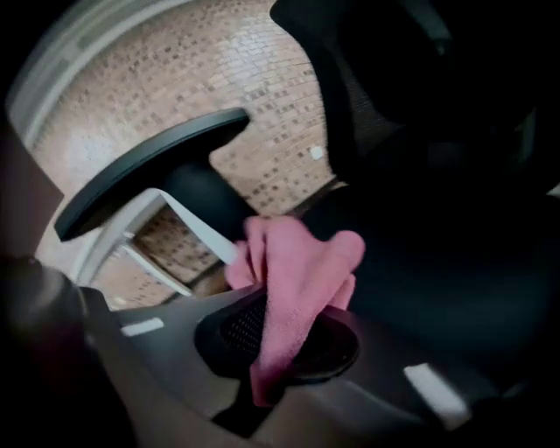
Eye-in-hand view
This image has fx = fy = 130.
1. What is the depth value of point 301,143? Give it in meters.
0.958 meters or so.
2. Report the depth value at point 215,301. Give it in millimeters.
I'd say 64 millimeters.
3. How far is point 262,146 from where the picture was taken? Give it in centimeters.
It's roughly 85.7 centimeters from the lens.
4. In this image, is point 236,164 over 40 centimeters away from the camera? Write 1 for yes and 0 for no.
1
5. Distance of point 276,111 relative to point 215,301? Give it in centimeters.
Looks like 110.6 centimeters.
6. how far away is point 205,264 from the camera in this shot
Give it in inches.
39.3 inches from the camera.
